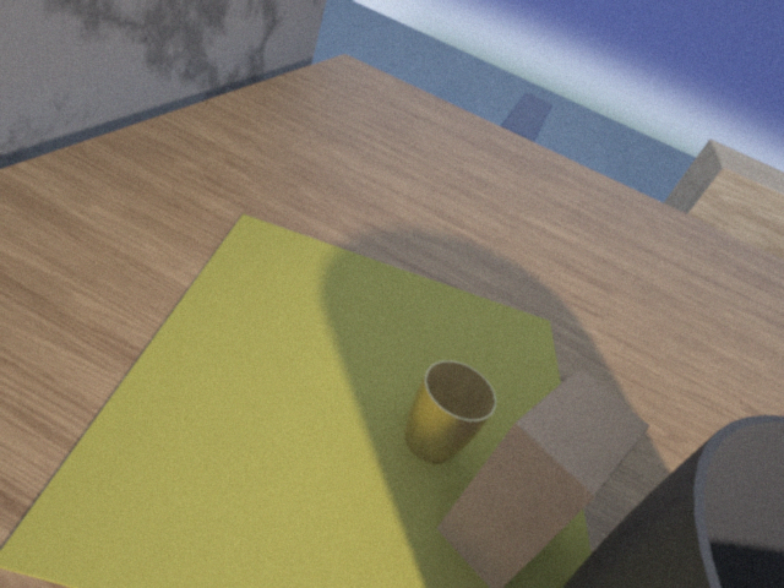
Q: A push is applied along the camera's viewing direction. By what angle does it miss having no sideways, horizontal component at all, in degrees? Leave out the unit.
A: 54
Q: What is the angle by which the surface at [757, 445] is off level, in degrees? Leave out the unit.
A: 90
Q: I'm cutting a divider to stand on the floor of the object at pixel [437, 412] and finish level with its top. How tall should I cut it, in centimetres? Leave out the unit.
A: 5.5
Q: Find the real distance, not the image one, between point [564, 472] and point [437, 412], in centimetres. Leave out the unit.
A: 10.0
